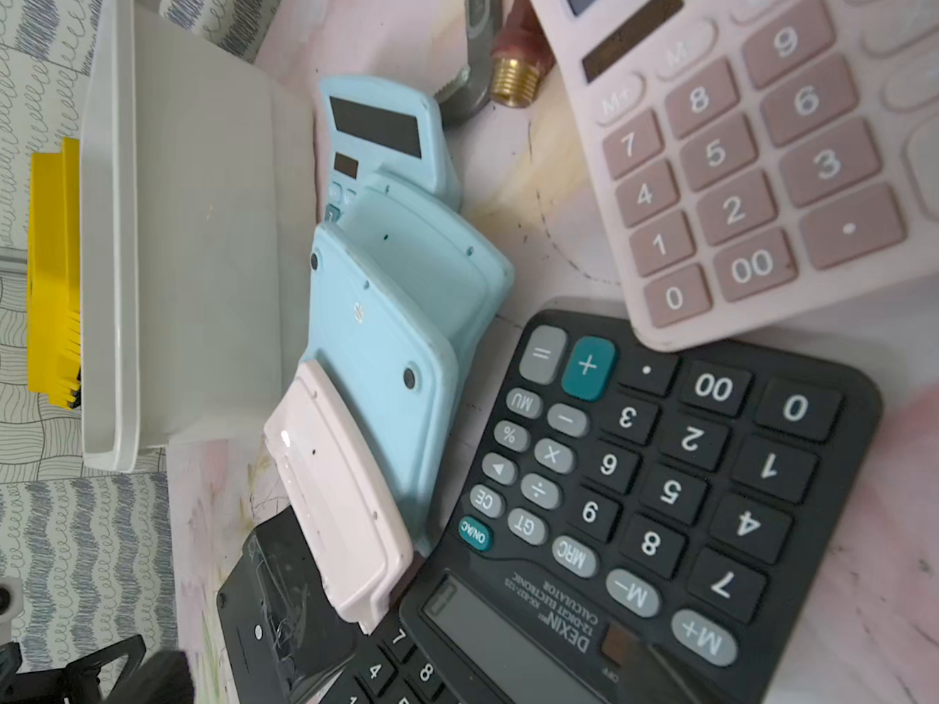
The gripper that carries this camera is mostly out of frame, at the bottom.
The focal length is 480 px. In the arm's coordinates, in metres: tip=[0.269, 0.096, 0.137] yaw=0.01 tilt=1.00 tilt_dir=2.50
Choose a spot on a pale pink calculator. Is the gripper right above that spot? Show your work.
Pale pink calculator: at (835, 139)
Spot straight below the gripper: (642, 579)
Error right in the picture ~ 0.053 m
Error up in the picture ~ 0.118 m
Picture right, in the arm's axes = (cos(yaw), sin(yaw)) = (cos(0.01), sin(0.01)) = (1.000, 0.010)
Picture up, in the arm's axes = (-sin(yaw), cos(yaw)) = (-0.010, 1.000)
Move = error right * picture right + error up * picture up = 0.053 * (1.000, 0.010) + 0.118 * (-0.010, 1.000) = (0.052, 0.119) m
Goal = tip + move = (0.269, 0.096) + (0.052, 0.119) = (0.321, 0.215) m
Distance to move = sqrt(0.052**2 + 0.119**2) = 0.130 m
Lined up (within 0.02 m)? 0.130 >= 0.02, so no
